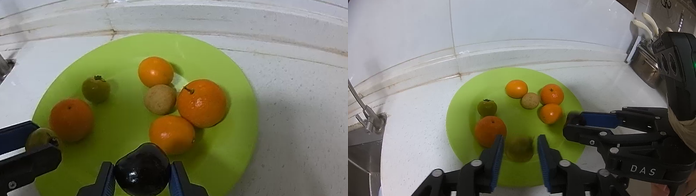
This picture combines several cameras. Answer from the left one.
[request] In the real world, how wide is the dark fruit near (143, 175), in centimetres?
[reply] Just about 2.9 centimetres.
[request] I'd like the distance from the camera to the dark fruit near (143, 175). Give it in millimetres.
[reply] It's roughly 105 millimetres from the lens.
